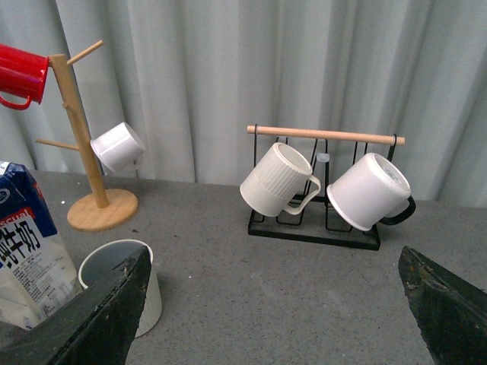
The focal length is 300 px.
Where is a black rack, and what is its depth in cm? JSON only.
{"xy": [318, 224], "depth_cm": 55.9}
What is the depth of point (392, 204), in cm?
43.0
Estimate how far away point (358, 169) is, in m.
0.447
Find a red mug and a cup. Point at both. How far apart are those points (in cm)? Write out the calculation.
Red mug: at (23, 68), depth: about 41.1 cm
Cup: at (283, 170), depth: about 44.9 cm
Difference across the image: about 38.7 cm
Depth difference = 44.9 - 41.1 = 3.8 cm
Distance = sqrt(difference across the image^2 + depth difference^2) = sqrt(38.7^2 + 3.8^2) = 38.9 cm
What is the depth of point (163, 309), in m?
0.408
